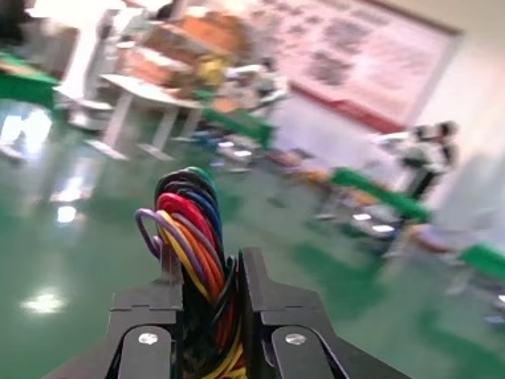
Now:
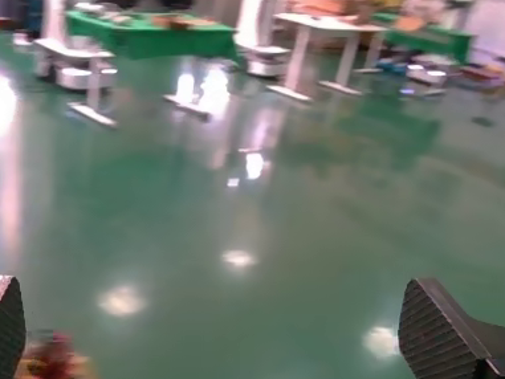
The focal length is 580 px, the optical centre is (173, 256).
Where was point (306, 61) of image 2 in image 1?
[128, 121]
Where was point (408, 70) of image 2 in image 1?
[219, 147]
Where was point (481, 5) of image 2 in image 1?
[285, 102]
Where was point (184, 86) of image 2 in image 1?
[1, 125]
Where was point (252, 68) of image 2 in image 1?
[74, 119]
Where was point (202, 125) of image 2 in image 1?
[12, 169]
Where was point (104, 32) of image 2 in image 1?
out of view
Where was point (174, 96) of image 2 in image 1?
out of view
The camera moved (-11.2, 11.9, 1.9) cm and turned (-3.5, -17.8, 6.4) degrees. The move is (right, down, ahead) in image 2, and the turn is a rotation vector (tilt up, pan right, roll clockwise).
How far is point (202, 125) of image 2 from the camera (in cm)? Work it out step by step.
Match in image 1: (12, 169)
Lens distortion: small
With the camera's turn undone = (12, 169) rotated by (3.5, 17.8, -6.4) degrees = (185, 144)
Shift in y = 144 - 125 = 19 px
Pixels from centre = 144 - 256 = -112 px
Depth = (focal length * move down - pixels from centre * move ahead) / shift = (580 * 11.9 - (-112) * 1.9) / 19 = (6902 - (-212.8)) / 19 = 7114.8 / 19 = 374.5 cm
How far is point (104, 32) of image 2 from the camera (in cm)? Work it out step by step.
Match in image 1: out of view, so can't triangulate
Estimated depth ~ 312.5 cm
